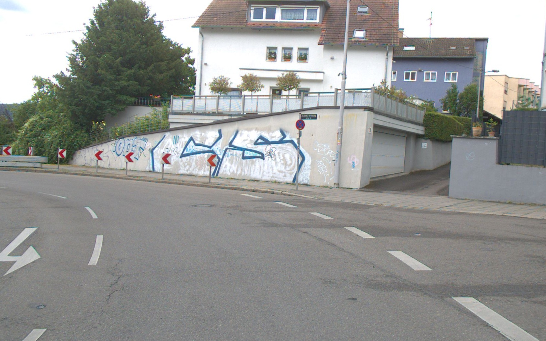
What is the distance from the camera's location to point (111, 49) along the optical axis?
123ft

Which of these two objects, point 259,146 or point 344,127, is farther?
point 259,146

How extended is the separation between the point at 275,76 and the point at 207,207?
17.8 meters

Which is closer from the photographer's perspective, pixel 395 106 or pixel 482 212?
pixel 482 212

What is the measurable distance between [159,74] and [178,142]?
35.3ft

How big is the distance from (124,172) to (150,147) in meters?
2.13

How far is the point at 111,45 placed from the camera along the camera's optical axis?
36322 mm

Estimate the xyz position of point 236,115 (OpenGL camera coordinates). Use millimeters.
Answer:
(-1940, 2797, -28054)

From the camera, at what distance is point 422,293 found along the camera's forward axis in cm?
603

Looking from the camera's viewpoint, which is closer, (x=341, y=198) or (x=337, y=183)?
(x=341, y=198)

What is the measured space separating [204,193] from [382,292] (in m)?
14.7

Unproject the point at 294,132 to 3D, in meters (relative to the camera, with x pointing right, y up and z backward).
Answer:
(1.02, 1.73, -24.86)

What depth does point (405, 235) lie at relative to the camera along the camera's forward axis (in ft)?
34.4

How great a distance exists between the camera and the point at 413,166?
29641 millimetres

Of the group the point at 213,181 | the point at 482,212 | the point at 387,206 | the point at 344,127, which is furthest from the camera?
the point at 213,181

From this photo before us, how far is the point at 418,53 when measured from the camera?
175 ft

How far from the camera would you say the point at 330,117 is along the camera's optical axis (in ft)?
77.8

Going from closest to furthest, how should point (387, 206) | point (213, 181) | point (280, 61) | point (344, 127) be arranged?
point (387, 206)
point (344, 127)
point (213, 181)
point (280, 61)

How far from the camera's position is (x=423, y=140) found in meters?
31.0

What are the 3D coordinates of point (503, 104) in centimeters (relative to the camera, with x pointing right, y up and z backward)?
(3492, 960, -7921)

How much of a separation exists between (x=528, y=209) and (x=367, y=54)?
17.3 m

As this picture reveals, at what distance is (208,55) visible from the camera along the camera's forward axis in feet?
116

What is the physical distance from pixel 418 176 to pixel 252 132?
9036 millimetres
